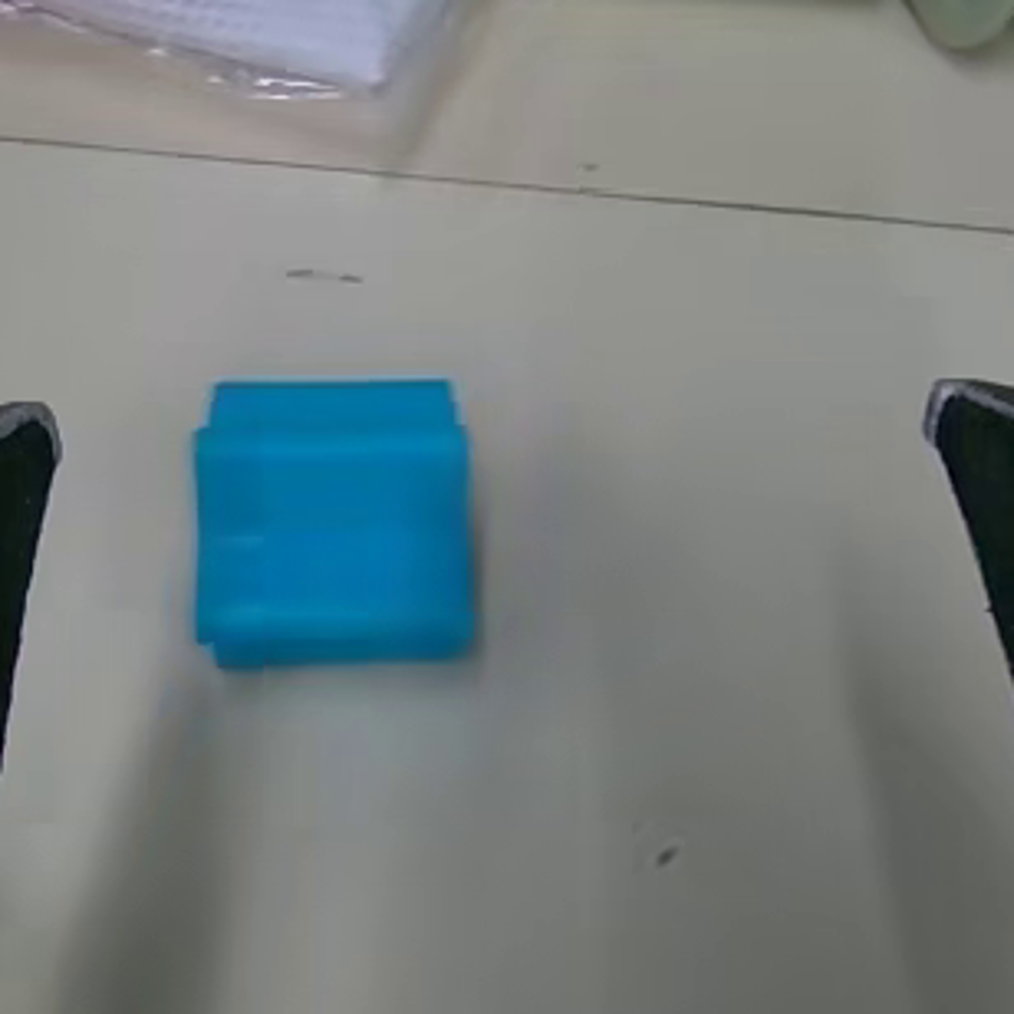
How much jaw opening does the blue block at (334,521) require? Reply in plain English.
Just about 3.2 cm.
